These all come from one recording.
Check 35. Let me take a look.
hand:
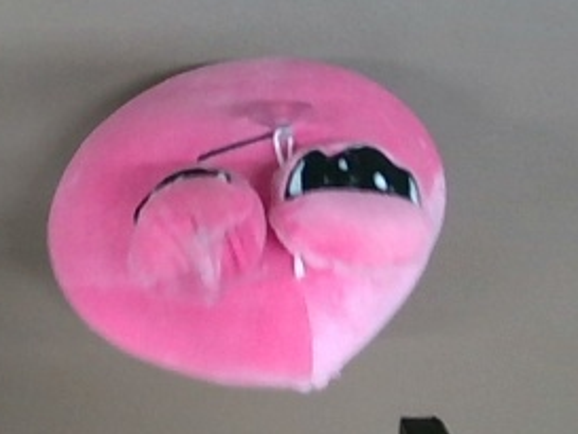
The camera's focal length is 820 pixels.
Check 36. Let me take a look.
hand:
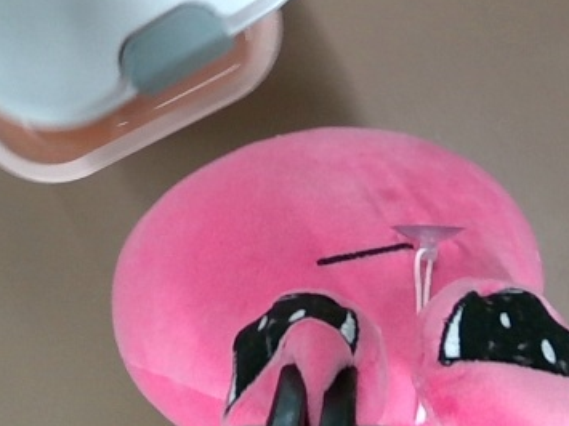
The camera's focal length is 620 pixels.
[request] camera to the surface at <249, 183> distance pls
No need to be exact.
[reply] 0.26 meters
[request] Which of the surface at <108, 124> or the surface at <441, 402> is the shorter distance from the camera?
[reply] The surface at <441, 402>
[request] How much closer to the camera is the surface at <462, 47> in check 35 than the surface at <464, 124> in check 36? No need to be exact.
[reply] 0.13 meters
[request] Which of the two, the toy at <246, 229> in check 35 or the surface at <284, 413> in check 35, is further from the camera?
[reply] The surface at <284, 413> in check 35
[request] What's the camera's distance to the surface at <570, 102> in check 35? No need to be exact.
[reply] 0.45 meters
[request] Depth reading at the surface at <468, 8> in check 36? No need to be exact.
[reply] 0.55 meters
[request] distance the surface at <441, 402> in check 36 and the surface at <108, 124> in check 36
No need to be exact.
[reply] 0.38 meters
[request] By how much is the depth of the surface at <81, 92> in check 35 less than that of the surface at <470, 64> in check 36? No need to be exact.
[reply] 0.13 meters
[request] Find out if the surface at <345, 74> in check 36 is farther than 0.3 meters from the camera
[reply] Yep
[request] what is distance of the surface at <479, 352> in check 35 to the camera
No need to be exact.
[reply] 0.49 meters
